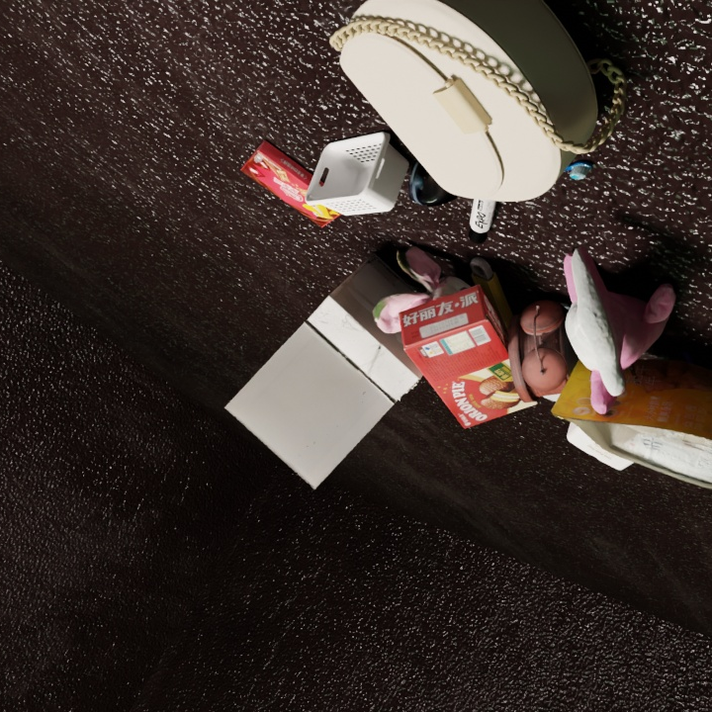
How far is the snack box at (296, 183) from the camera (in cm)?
120.5
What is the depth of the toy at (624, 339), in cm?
100.7
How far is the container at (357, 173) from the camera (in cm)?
103.9
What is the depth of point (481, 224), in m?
1.018
